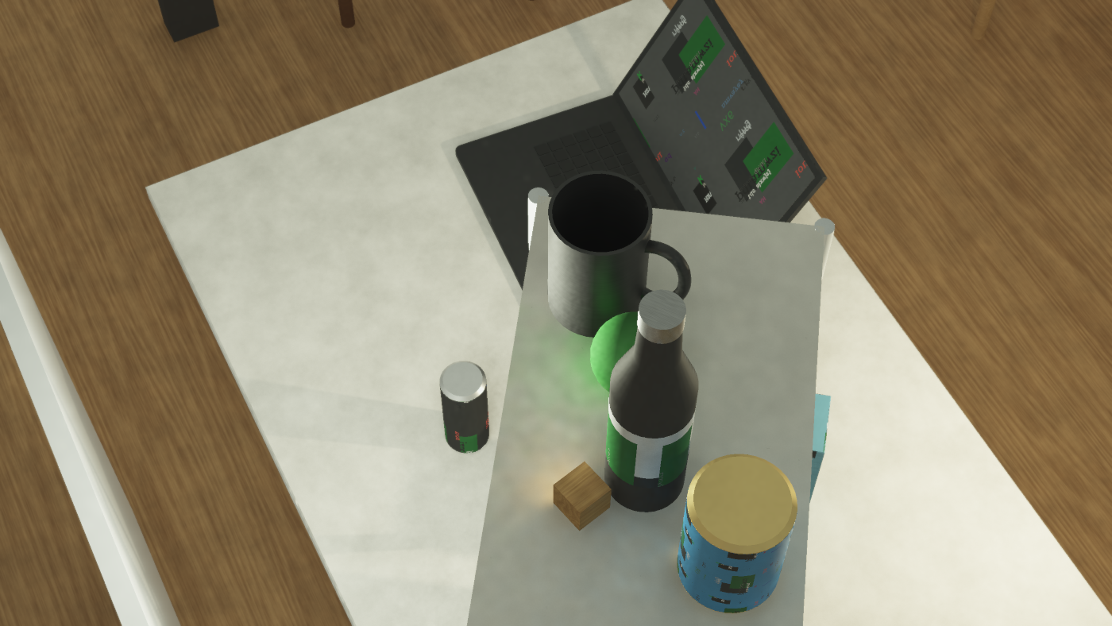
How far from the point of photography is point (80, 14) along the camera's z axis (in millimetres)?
3472

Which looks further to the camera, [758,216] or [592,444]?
[758,216]

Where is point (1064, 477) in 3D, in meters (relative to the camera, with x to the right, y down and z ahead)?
(0.872, 0.282, 2.920)

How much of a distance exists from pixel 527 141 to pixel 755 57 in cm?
127.2

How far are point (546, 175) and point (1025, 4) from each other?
65.58 inches

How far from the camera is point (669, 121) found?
7.264ft

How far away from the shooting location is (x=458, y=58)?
11.204 ft

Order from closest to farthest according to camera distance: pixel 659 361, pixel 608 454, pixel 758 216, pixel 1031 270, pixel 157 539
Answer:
pixel 659 361 → pixel 608 454 → pixel 758 216 → pixel 157 539 → pixel 1031 270

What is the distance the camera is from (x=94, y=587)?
2.803 meters

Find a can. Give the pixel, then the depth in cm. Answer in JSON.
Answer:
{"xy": [735, 532], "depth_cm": 112.5}

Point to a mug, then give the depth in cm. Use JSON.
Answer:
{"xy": [600, 227], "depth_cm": 133.7}

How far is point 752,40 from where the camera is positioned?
3.444 metres

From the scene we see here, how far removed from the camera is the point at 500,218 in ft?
7.197

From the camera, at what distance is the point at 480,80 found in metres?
2.331

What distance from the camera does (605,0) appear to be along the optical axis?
350.0 centimetres

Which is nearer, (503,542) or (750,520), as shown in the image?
(750,520)

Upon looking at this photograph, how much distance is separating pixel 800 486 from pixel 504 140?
1.087m

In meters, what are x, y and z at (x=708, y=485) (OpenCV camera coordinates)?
(0.102, 0.116, 1.144)

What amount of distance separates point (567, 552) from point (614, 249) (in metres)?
0.258
